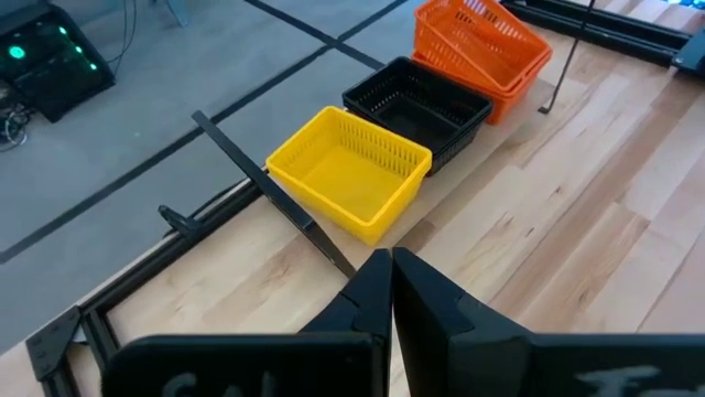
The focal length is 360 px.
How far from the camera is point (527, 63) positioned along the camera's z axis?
491 millimetres

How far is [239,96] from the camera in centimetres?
207.7

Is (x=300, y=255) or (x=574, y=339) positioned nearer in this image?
(x=574, y=339)

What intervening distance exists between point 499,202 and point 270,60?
2.13m

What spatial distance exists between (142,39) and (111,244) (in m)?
1.81

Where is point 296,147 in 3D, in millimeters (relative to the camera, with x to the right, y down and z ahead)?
(-71, -66, 428)

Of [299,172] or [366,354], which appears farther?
[299,172]

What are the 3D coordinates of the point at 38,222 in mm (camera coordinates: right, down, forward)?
(-1558, 97, 1728)

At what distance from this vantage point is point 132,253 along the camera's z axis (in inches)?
60.89

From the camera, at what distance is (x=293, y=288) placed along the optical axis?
0.44 m

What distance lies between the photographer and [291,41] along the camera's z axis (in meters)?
2.36

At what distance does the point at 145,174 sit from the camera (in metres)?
1.81

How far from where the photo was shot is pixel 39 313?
4.712 ft

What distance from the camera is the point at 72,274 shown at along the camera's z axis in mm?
1526

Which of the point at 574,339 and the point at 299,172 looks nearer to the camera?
the point at 574,339

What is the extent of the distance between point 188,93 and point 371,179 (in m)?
2.11

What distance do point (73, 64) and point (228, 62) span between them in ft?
3.03

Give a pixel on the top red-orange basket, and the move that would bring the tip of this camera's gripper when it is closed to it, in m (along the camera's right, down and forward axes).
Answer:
[478,40], offset (0.175, -0.263, 0.425)
